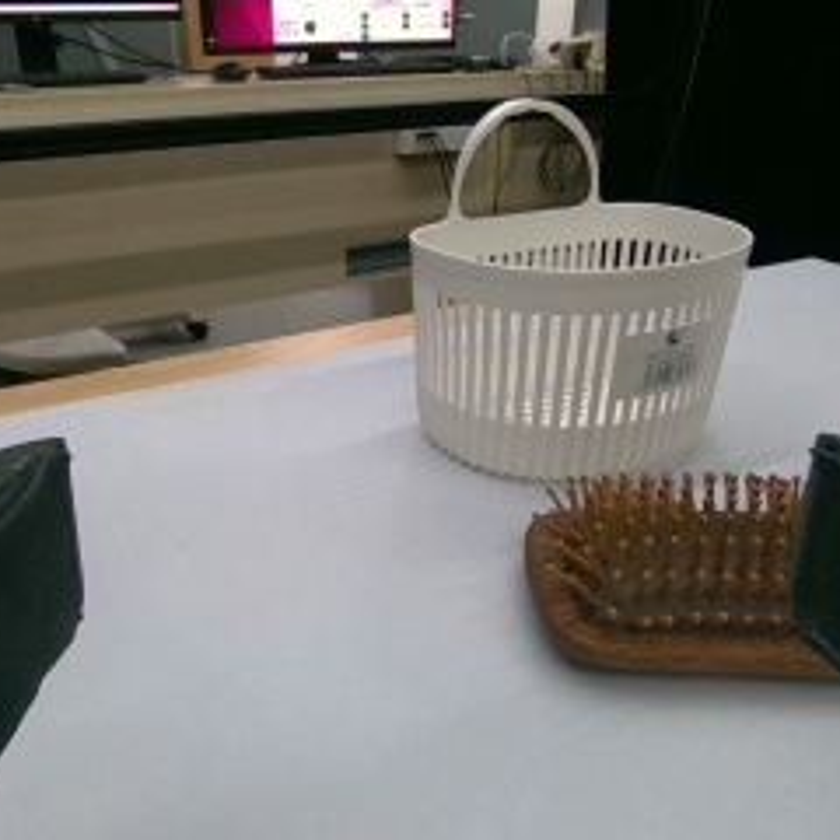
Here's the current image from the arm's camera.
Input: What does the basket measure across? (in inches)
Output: 5.6
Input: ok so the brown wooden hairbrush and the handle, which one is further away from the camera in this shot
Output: handle
